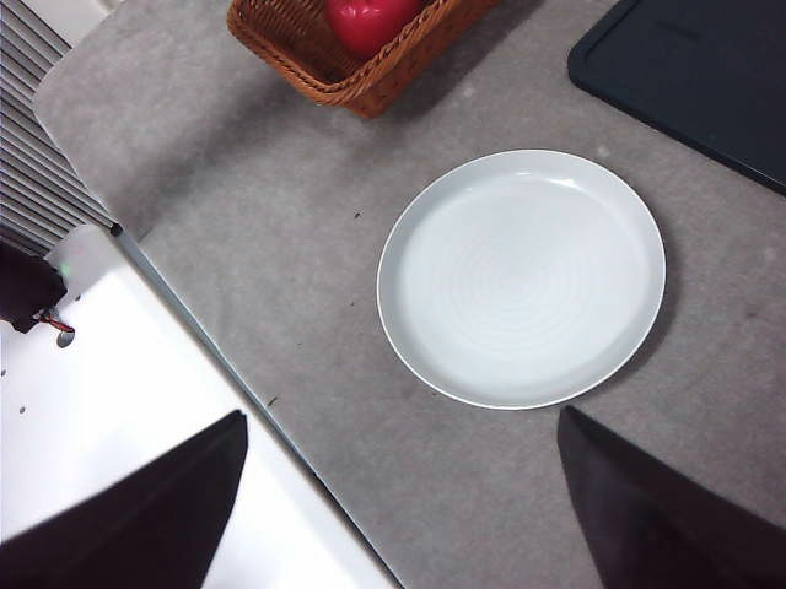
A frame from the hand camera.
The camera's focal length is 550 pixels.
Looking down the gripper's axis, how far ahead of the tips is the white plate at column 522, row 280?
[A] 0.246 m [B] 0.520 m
A
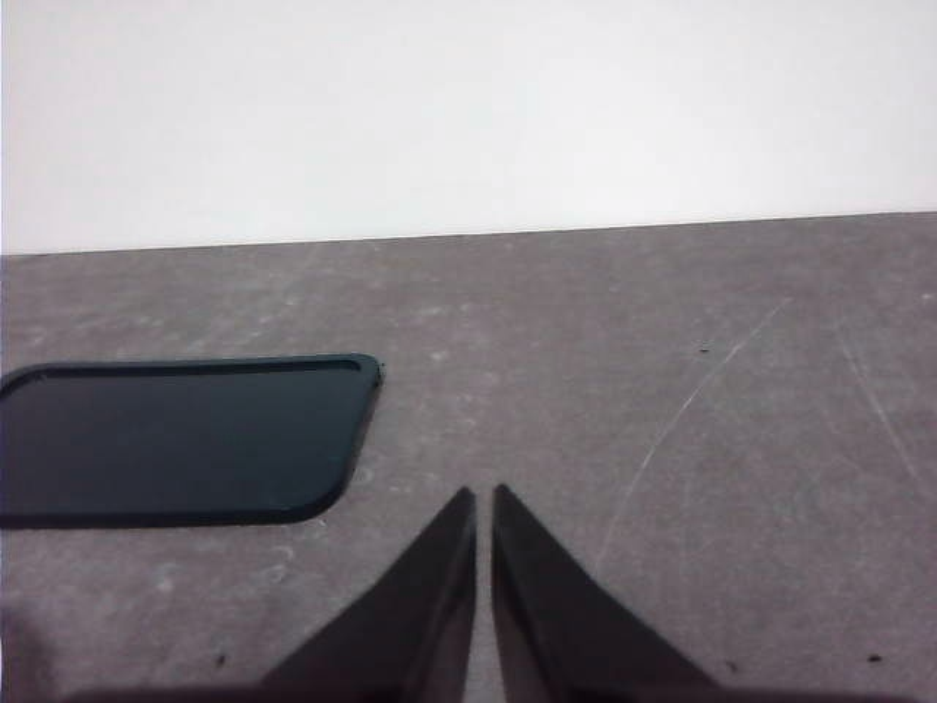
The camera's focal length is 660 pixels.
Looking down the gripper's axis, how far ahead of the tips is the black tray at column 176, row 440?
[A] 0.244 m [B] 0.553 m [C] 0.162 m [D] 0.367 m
A
